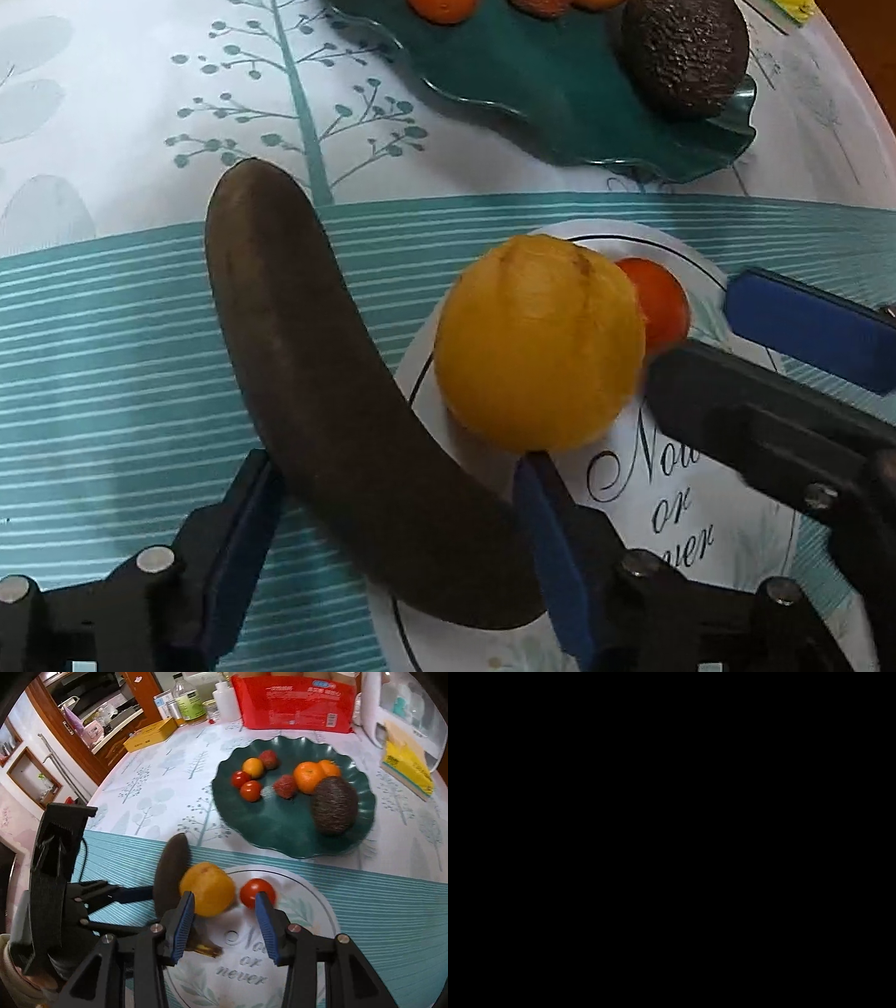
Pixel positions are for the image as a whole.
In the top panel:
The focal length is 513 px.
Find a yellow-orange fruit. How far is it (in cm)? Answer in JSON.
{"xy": [540, 344], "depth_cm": 10.1}
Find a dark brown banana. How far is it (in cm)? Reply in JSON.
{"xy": [337, 403], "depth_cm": 10.4}
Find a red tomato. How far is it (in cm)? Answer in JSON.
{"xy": [657, 302], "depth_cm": 14.0}
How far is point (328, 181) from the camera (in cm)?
15.0
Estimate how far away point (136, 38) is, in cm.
14.7
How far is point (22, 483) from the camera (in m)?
0.108
